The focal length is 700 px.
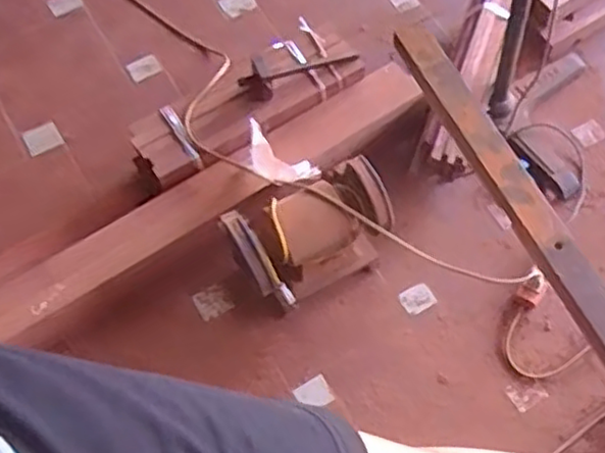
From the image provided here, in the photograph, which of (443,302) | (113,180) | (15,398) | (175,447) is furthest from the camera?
(113,180)

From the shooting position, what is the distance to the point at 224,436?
261 millimetres

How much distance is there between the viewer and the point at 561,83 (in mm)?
1774

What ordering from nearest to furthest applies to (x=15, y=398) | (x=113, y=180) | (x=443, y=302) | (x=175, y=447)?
(x=15, y=398) < (x=175, y=447) < (x=443, y=302) < (x=113, y=180)

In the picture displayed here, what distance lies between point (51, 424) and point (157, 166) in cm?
139.4

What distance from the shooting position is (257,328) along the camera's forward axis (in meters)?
1.52

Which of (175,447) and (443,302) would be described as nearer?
(175,447)

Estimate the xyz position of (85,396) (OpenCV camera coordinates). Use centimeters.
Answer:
(-7.1, 5.7, 23.7)

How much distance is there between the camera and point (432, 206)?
1632mm

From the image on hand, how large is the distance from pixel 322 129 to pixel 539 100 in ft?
1.83

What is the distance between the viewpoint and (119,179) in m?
1.69

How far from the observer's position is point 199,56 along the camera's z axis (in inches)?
77.77

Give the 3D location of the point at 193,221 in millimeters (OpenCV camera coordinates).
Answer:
(-225, -1, 1556)

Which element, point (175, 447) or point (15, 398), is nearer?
point (15, 398)

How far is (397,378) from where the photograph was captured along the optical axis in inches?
55.15

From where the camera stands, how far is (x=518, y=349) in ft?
4.64

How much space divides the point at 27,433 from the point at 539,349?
1.35 metres

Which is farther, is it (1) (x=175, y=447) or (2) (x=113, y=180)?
(2) (x=113, y=180)

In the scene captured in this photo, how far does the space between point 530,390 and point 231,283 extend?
71.2cm

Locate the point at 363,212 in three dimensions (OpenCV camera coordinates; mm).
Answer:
(128, -23, 1428)

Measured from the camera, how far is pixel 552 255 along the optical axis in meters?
0.58

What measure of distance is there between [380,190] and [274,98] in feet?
1.16

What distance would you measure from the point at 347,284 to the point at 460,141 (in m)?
0.88
